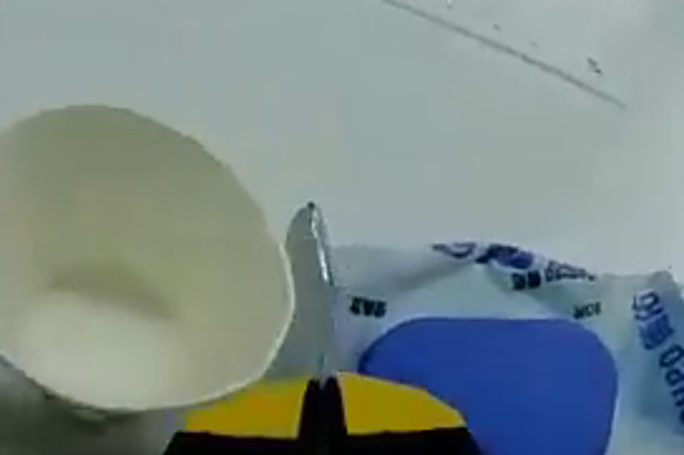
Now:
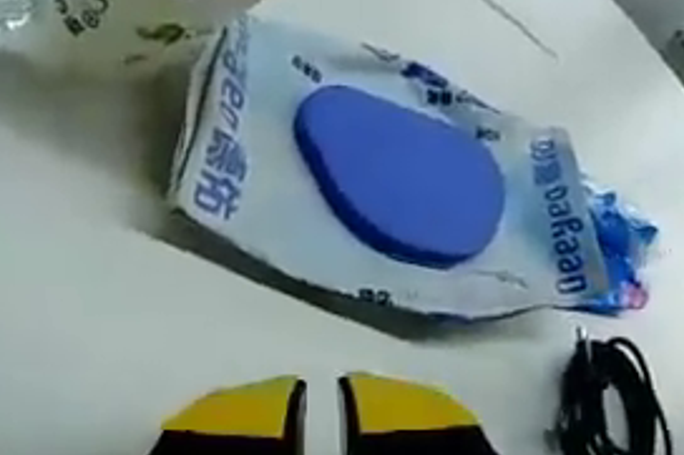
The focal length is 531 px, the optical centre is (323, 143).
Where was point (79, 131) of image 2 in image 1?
out of view
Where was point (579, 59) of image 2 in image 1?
[651, 91]
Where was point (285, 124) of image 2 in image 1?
hidden
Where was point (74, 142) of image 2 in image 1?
out of view
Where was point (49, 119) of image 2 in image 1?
out of view
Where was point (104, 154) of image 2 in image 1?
out of view
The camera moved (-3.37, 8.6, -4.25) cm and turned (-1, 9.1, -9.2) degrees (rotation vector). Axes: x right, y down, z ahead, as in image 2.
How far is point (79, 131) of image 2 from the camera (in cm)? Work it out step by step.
Match in image 1: out of view, so can't triangulate
Estimated depth ≈ 15.9 cm
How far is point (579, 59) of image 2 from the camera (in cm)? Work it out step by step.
Match in image 1: (651, 91)
Lens distortion: too large to triangulate
Estimated depth ≈ 57.2 cm
